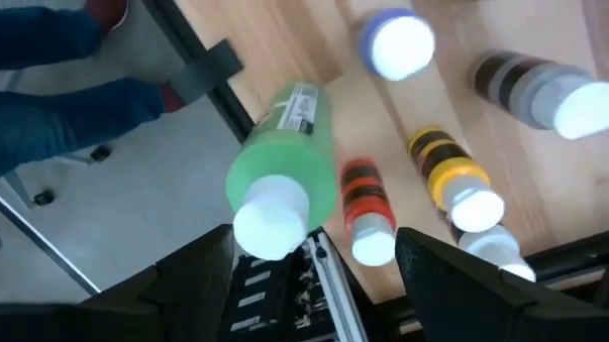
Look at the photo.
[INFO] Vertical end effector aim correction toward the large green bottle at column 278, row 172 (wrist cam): up
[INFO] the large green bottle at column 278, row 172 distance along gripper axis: 3.2cm
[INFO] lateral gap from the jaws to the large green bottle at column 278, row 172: left: 1.4cm
